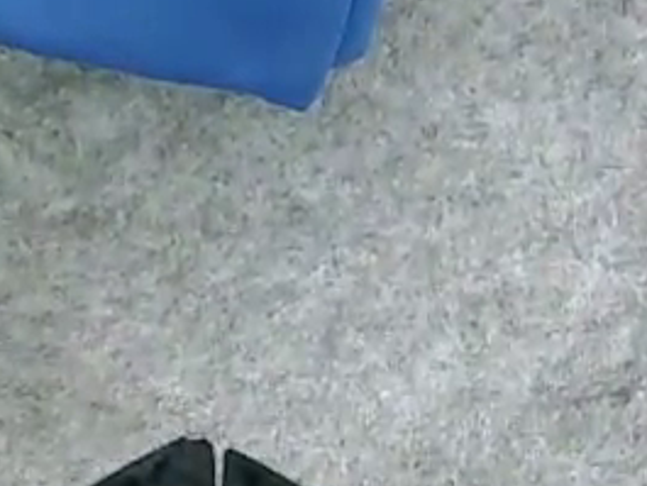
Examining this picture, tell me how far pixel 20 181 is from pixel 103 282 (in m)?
0.03

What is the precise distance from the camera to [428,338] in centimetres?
23.2

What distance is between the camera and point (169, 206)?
21.6 cm

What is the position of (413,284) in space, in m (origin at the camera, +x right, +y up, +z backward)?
(0.019, -0.009, -0.229)

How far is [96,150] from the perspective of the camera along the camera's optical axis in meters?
0.21

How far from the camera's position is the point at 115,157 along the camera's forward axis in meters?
0.21

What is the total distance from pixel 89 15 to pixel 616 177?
4.43 inches

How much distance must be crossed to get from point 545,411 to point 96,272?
0.10 meters

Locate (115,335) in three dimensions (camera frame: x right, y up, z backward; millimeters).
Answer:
(-42, -19, -220)

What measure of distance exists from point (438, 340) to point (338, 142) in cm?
4.8

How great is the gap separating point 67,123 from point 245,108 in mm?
34

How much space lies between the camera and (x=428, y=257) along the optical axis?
0.23m

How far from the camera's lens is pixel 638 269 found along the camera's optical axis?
0.24m

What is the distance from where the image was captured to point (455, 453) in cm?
23.9

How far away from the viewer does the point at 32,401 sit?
0.721ft

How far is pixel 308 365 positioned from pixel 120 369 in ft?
0.13

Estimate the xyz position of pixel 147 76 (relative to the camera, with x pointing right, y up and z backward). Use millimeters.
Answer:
(-31, 29, -194)

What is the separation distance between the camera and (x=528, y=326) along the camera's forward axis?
0.23 meters
